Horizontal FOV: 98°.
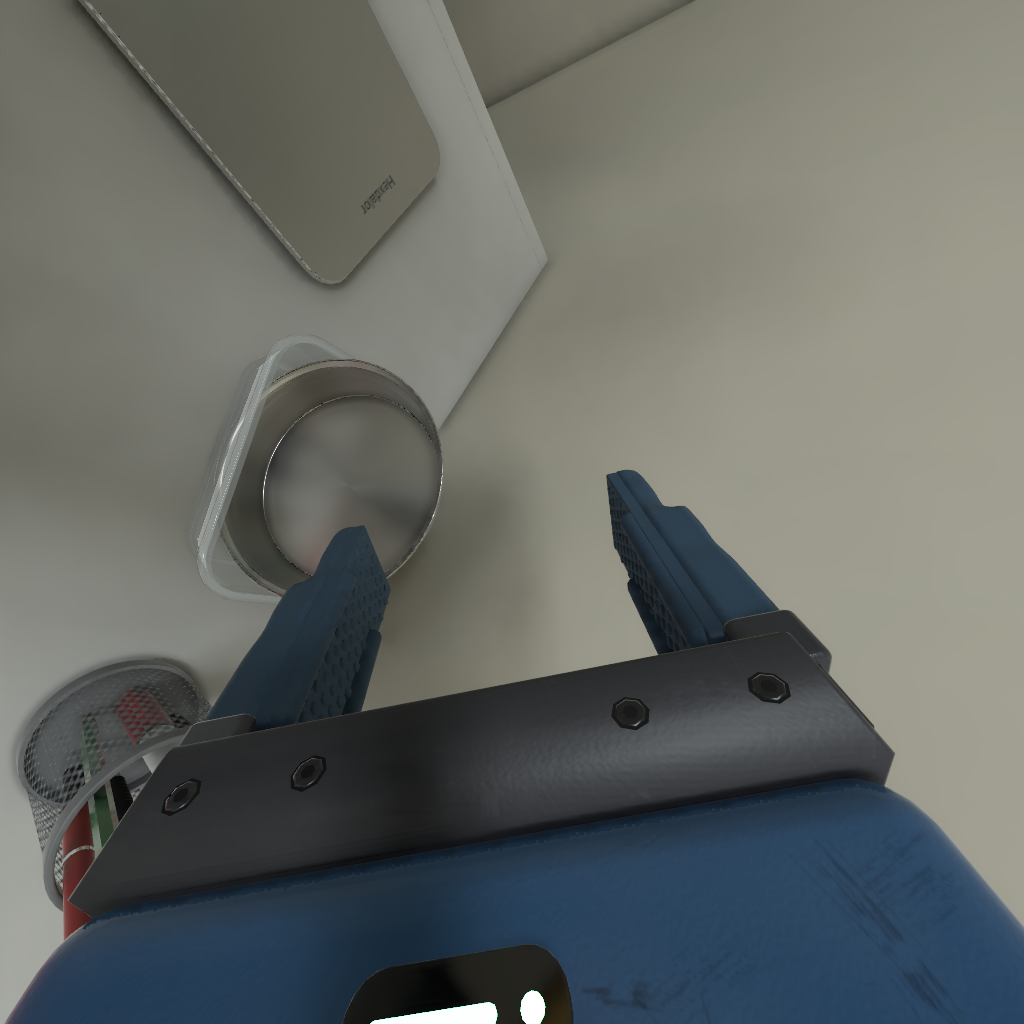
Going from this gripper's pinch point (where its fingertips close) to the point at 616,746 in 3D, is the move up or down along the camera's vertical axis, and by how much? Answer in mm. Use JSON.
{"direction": "down", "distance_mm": 21}

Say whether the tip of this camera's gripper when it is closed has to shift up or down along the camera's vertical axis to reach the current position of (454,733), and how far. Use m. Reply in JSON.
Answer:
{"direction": "down", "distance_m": 0.022}

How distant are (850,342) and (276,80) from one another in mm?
384

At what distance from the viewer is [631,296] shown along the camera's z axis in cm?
41.3

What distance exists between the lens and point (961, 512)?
204mm

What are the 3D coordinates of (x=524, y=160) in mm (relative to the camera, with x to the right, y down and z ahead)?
(22, -613, 777)

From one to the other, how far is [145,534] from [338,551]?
21.1cm

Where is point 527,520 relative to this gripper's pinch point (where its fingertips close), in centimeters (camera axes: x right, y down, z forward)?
(1.8, -0.2, 16.7)

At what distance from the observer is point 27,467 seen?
8.76 inches

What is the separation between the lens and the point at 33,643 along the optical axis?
0.23 meters

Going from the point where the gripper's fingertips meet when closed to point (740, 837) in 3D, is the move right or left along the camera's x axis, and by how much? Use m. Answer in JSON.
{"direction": "right", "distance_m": 0.029}

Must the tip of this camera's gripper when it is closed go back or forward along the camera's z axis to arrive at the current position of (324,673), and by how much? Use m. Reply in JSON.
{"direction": "back", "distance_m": 0.049}

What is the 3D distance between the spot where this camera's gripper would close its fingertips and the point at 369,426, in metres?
0.18

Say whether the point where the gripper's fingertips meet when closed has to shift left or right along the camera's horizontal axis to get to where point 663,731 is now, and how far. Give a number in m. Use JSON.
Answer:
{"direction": "right", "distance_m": 0.025}

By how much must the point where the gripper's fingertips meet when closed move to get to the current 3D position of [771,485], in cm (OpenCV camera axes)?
(15.3, -2.3, 9.9)

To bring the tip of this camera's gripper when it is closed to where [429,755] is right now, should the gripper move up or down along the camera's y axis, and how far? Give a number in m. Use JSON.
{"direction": "down", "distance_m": 0.024}

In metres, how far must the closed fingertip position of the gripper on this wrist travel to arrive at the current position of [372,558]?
0.04

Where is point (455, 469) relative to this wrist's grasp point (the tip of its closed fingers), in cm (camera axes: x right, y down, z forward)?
(-4.3, -4.5, 23.7)

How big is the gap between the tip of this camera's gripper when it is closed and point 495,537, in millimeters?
172

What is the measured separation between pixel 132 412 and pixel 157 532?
0.07 meters
